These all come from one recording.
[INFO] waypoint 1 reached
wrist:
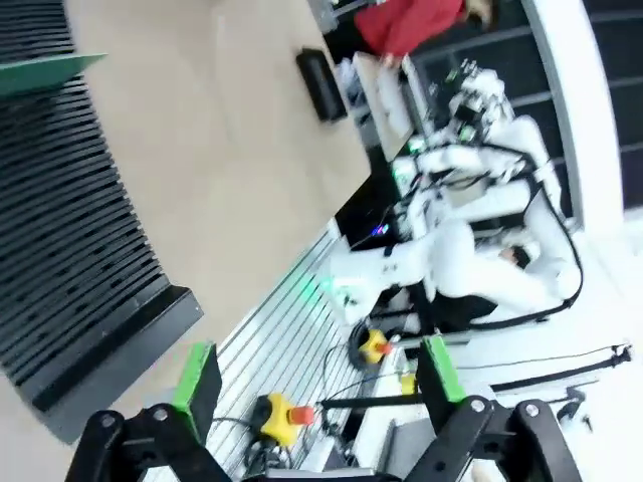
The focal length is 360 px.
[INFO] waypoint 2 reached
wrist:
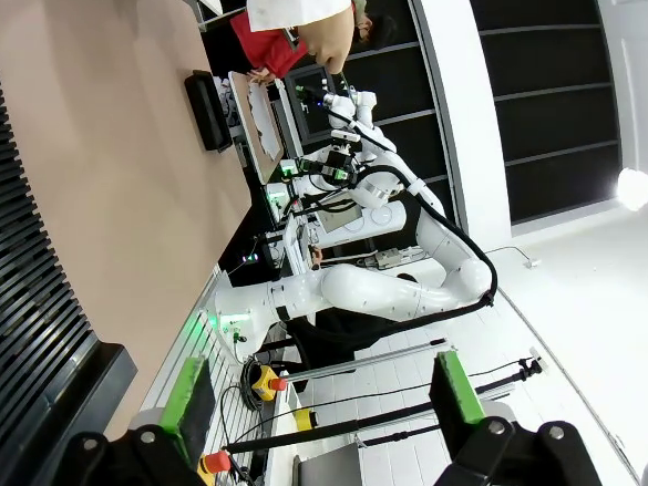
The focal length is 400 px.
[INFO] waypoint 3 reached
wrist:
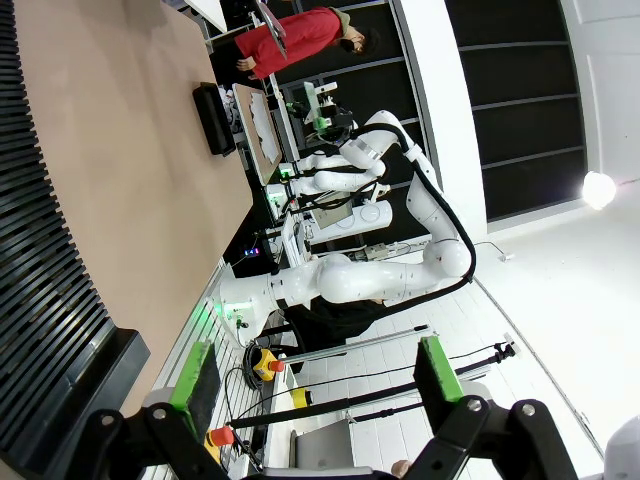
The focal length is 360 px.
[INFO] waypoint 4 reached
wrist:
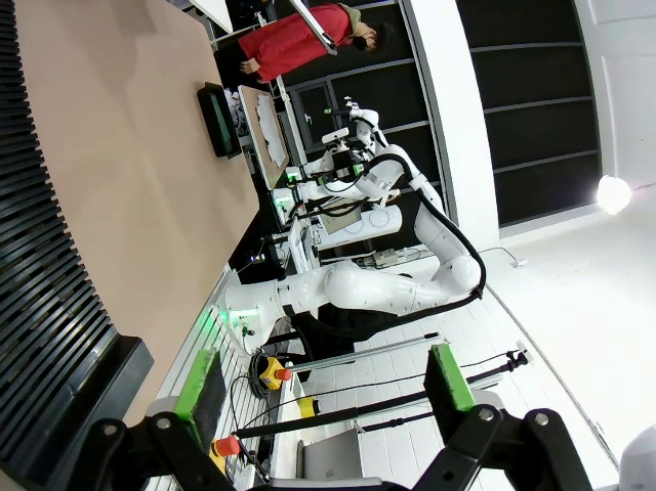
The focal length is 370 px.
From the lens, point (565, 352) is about 9.3 feet away.
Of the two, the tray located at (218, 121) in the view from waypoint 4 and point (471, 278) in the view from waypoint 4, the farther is point (471, 278) in the view from waypoint 4.
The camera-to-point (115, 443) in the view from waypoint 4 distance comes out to 0.3 feet.
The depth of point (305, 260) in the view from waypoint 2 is 8.3 feet.
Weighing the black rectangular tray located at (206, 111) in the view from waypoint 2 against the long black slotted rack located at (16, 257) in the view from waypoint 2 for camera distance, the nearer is the long black slotted rack.
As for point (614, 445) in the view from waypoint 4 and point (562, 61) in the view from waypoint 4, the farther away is point (562, 61) in the view from waypoint 4.
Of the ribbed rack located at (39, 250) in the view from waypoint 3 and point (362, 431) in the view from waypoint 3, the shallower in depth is the ribbed rack located at (39, 250) in the view from waypoint 3.
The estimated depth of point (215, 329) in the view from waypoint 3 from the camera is 3.0 feet.
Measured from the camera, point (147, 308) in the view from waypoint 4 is 1.3 feet away.
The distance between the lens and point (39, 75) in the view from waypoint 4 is 0.9 feet.
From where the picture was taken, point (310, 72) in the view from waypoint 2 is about 15.0 feet away.
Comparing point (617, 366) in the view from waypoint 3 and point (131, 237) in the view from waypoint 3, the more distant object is point (617, 366) in the view from waypoint 3.
